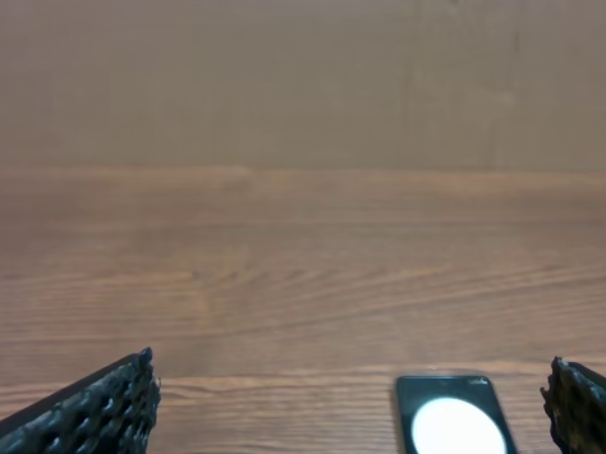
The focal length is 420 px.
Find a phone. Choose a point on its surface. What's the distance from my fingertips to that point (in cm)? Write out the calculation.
Where the fingertips would meet: at (352, 378), depth ≈ 9.5 cm
Phone: at (450, 413), depth ≈ 27.4 cm
Ahead = object depth - fingertip depth = 27.4 - 9.5 = 17.9 cm
Right of the fingertips ≈ 6.3 cm
Down from the fingertips ≈ 8.7 cm
Total distance = √(ahead² + right² + down²) = √(17.9² + 6.3² + 8.7²) = 20.9 cm
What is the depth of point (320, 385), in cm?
29.1
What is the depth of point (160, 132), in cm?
56.7
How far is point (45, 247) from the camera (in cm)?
40.7
